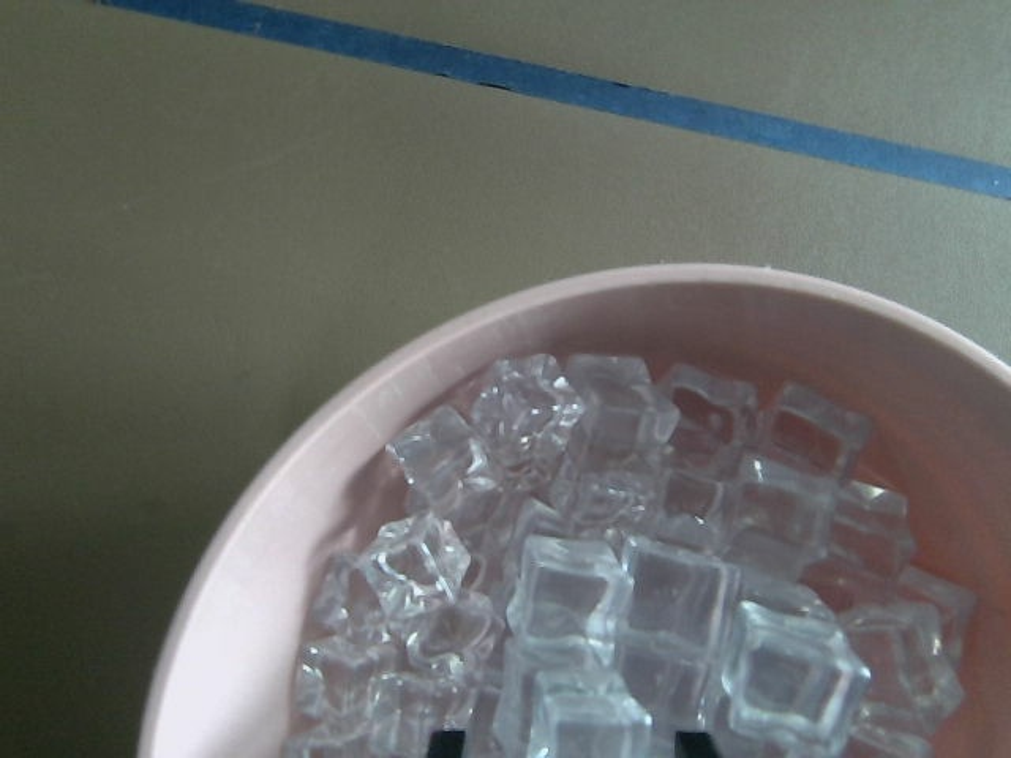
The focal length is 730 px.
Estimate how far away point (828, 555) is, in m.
0.178
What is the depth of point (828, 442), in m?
0.181
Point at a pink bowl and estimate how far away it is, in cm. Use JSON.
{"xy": [760, 324], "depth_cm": 15.4}
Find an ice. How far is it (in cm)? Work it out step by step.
Location: (809, 433)
Endpoints: (765, 411), (857, 457)
Size in pixels = √((857 − 765)² + (457 − 411)²) = 103 px
Physical size ≈ 2.5 cm
Depth = focal length × physical size / size in pixels = 730 × 2.5 / 103 = 17.7 cm
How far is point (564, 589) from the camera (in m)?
0.172
